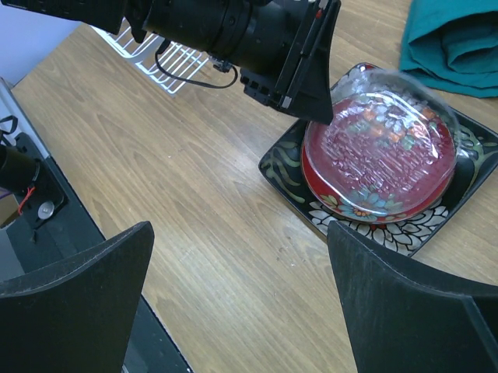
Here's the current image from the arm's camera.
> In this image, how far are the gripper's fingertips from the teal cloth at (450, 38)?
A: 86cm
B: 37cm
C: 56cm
B
